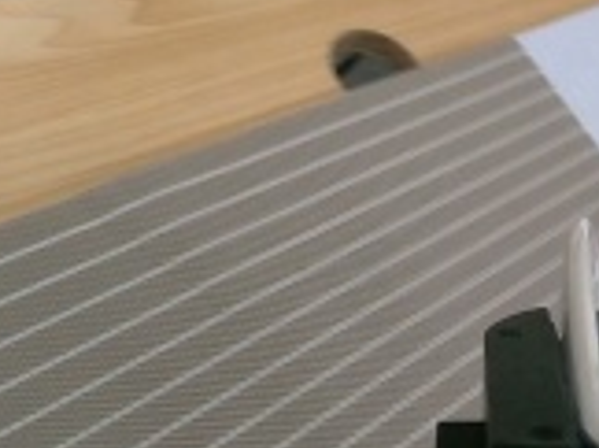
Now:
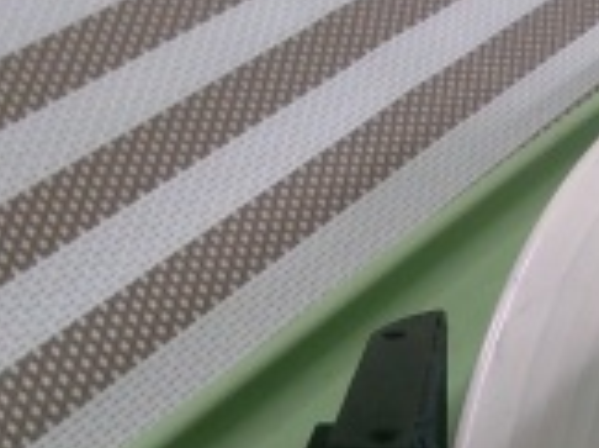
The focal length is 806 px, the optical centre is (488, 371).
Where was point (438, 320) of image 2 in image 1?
on the gripper
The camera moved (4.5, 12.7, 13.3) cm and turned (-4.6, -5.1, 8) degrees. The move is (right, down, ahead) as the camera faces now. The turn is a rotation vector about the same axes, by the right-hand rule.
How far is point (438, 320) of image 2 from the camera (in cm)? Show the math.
Same point in image 1: it moves with the camera, so can't triangulate
Depth ≈ 10.1 cm
